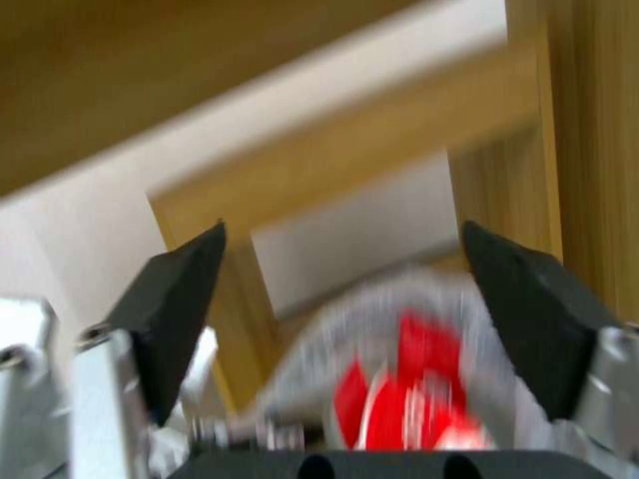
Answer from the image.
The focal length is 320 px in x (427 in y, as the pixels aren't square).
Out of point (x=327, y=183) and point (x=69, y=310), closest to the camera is point (x=327, y=183).
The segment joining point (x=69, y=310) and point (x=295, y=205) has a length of 1.021m.
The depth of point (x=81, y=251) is 1.051m.
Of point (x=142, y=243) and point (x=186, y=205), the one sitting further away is point (x=142, y=243).
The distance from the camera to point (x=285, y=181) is 0.494m.
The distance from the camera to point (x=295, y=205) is 0.500m.
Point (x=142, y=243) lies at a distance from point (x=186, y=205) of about 0.680m.
